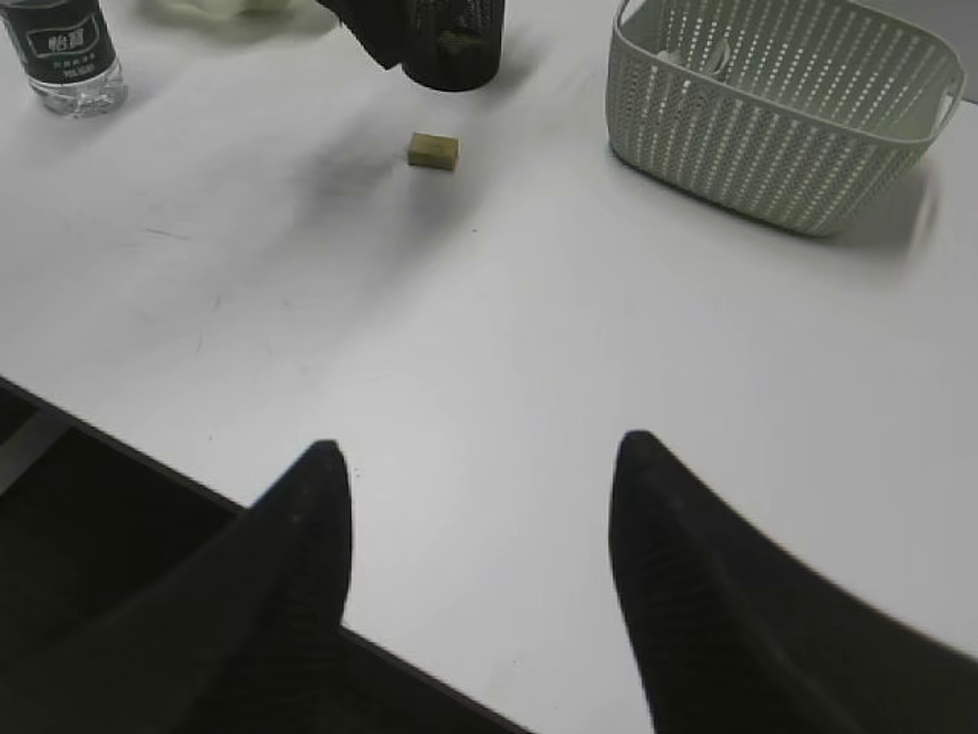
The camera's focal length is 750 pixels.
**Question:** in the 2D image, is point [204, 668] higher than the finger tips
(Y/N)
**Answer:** N

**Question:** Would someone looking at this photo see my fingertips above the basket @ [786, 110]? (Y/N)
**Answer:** N

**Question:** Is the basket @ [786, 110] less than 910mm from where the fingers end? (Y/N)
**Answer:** Y

